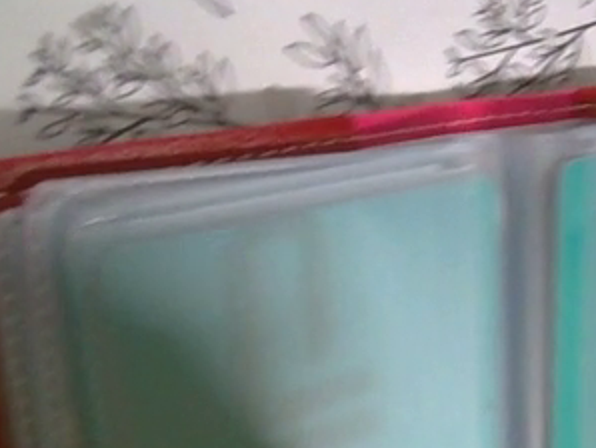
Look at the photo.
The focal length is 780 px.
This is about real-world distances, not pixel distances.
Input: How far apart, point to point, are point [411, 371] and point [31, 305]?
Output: 4.8 centimeters
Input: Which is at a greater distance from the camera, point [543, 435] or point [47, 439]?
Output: point [543, 435]
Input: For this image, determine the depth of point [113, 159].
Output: 8.3 centimeters
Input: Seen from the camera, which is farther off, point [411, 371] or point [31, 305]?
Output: point [411, 371]
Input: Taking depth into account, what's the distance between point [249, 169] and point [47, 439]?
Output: 3.6 centimeters
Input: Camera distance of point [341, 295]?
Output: 9.1 centimeters
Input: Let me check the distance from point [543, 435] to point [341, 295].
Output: 4.5 centimeters
